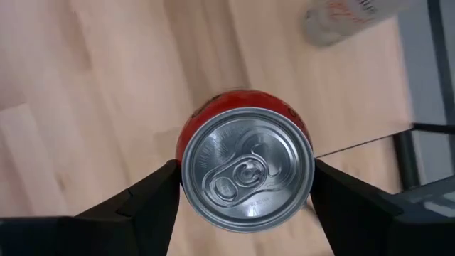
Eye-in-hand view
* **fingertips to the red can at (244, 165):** 1.4 cm
